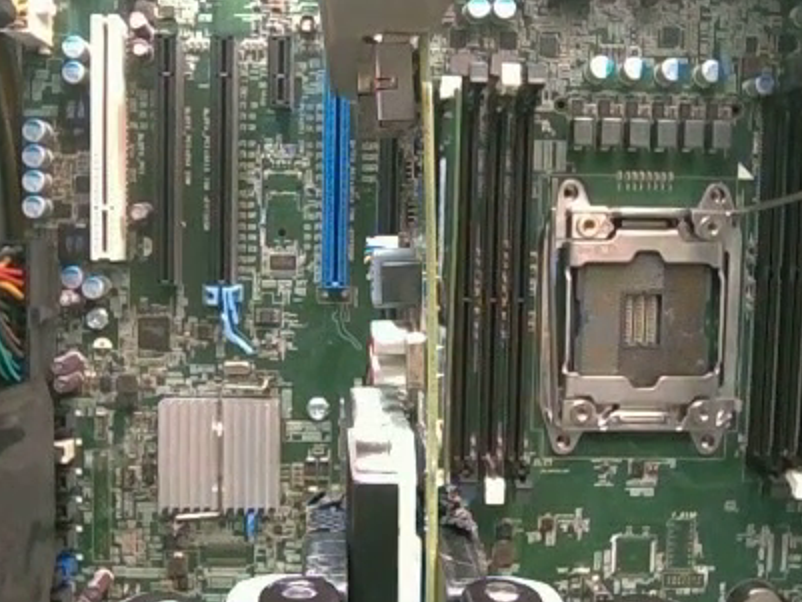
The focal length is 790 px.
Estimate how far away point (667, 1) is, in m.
0.29
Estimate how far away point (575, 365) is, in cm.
29.5
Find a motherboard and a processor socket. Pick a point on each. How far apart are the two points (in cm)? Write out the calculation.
Motherboard: at (651, 51), depth ~ 29.2 cm
Processor socket: at (641, 291), depth ~ 29.4 cm
Offset in the image plane ~ 8.9 cm
Depth offset = 29.4 - 29.2 = 0.2 cm
Straight-line distance = sqrt(offset in the image plane**2 + depth offset**2) = sqrt(8.9**2 + 0.2**2) = 8.9 cm
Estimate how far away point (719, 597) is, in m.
0.31
